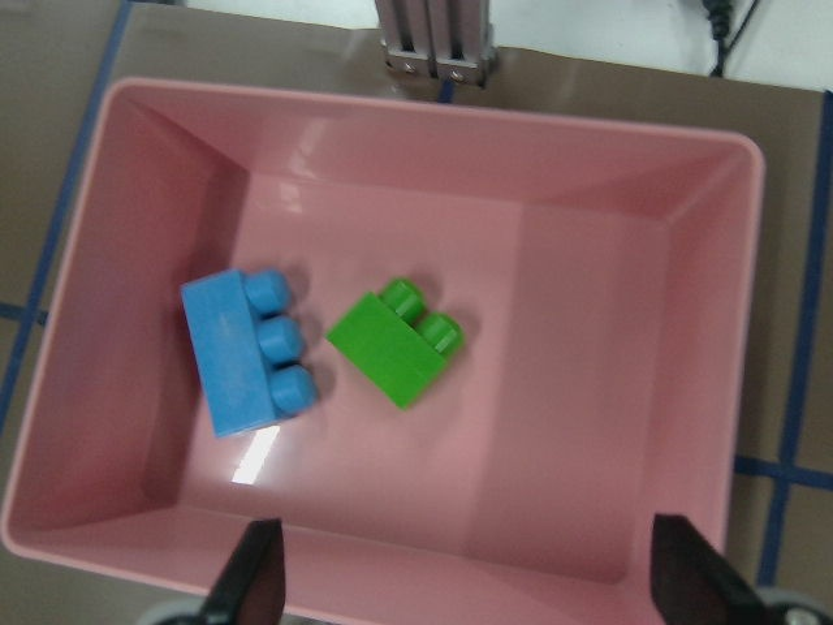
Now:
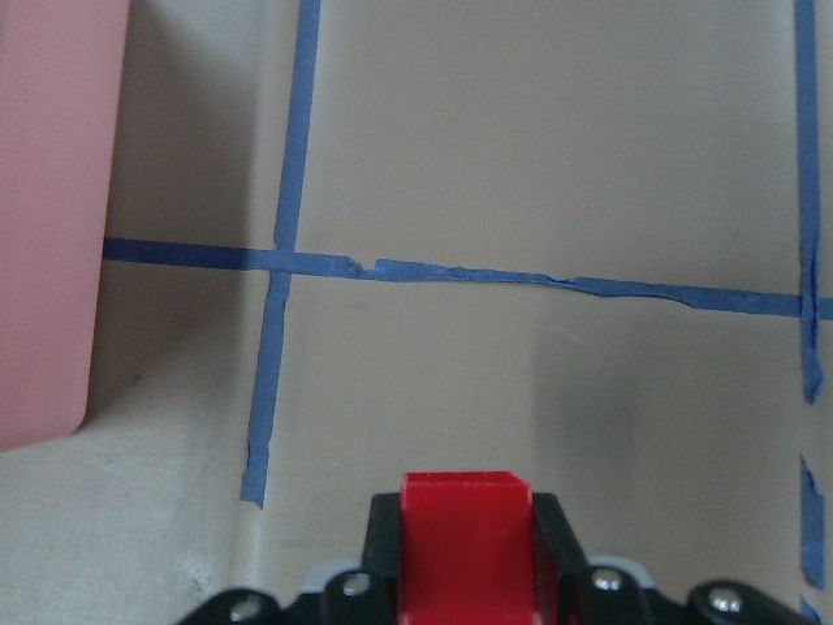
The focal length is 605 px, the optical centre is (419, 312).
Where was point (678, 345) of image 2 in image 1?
out of view
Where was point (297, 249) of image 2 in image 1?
[794, 465]
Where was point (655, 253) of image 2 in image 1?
out of view
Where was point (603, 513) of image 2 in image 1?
out of view
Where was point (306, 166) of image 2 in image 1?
[803, 398]
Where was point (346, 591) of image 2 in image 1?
on the gripper
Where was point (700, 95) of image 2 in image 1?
out of view
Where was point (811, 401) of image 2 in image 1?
out of view
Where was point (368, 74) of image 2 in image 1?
out of view
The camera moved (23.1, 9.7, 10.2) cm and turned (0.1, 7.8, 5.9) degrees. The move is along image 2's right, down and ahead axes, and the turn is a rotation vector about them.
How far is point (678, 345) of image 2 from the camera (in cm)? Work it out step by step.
In image 1: out of view, so can't triangulate
Estimated depth ≈ 26.9 cm
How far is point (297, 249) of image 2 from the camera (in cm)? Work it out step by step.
In image 1: (794, 465)
Lens distortion: small
With the camera's turn undone = (794, 465) rotated by (-0.1, -7.8, -5.9) degrees = (701, 423)
Parallax in x = 701 - 297 = 404 px
Pixels from centre = 701 - 419 = 282 px
Depth = (focal length · move right - pixels from centre · move ahead) / parallax = (605 · 23.1 - 282 · 10.2) / 404 = (13975.5 - 2876.4) / 404 = 11099.1 / 404 = 27.5 cm
